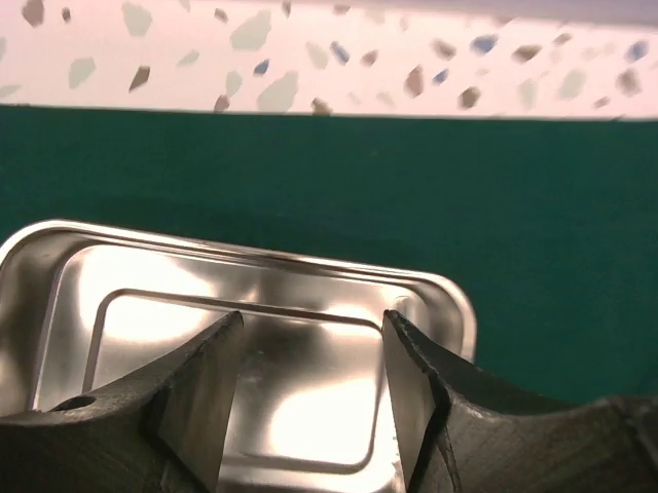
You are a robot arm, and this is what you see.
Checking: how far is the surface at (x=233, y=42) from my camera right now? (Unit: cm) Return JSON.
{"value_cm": 25.4}
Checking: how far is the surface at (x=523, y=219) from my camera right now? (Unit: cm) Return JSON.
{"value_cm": 26.9}
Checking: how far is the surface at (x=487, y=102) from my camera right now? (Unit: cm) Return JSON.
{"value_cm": 27.4}
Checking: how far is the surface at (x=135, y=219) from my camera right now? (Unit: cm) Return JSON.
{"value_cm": 23.8}
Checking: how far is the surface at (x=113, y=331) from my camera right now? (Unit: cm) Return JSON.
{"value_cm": 23.2}
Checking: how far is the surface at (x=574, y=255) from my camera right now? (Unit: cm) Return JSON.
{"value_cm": 27.1}
